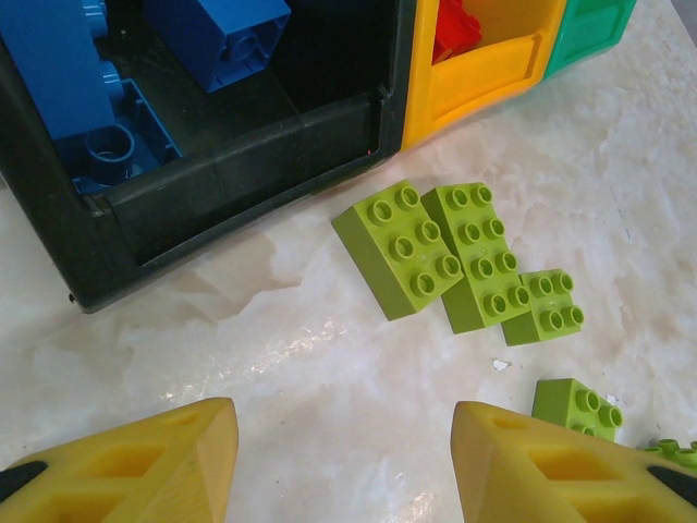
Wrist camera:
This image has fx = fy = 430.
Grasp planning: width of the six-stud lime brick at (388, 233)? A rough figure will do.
4 centimeters

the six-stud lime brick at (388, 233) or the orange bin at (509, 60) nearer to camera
the six-stud lime brick

